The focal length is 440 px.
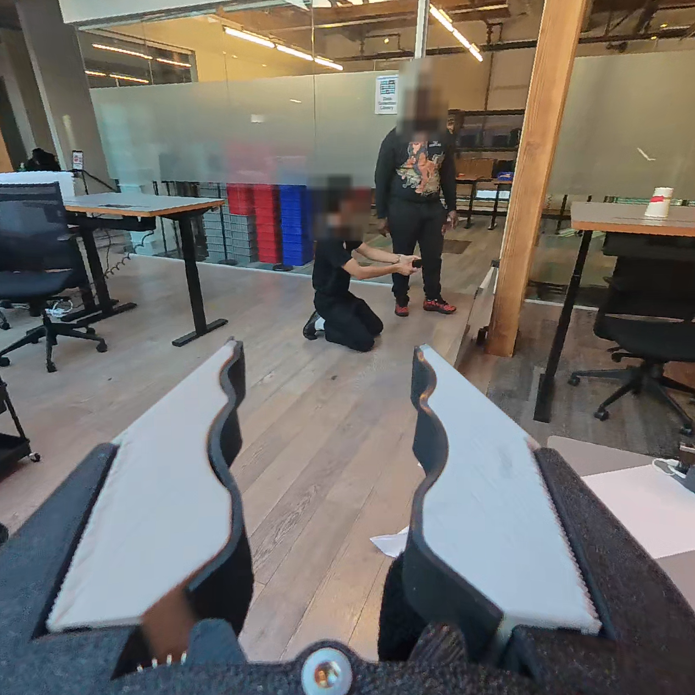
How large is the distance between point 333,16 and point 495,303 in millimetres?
2955

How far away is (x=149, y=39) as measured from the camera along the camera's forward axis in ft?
15.856

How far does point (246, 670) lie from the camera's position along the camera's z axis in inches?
1.89

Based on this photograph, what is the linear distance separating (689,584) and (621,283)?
6.874ft

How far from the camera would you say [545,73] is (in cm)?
251.3

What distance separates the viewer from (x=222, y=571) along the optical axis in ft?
0.212

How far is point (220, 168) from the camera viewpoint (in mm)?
5032

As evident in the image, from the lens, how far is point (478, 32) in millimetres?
4068

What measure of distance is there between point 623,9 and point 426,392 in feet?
14.493

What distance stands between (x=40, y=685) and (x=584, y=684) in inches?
2.65

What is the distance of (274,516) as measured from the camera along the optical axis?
5.584ft

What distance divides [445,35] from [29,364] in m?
4.209

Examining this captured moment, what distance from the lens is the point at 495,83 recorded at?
4180 mm

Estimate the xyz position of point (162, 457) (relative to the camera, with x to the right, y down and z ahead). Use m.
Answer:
(-0.038, 0.023, 0.086)

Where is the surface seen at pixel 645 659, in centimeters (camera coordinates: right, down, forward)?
(3.9, 4.1, 5.4)

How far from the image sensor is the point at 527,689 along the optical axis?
4.7 centimetres

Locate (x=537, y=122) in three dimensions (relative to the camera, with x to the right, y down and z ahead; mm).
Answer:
(1025, -1179, 2592)

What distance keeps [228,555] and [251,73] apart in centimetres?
528.1
